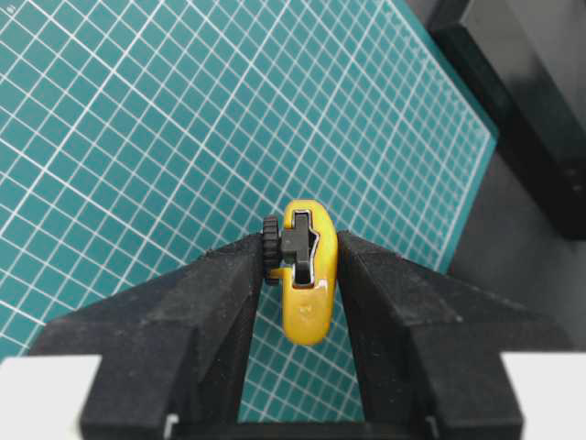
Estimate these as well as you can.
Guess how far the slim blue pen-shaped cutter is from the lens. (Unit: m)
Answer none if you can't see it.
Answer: none
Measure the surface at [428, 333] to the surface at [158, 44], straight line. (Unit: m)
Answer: 0.201
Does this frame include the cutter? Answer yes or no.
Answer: yes
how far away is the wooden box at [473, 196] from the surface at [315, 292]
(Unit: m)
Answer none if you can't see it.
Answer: none
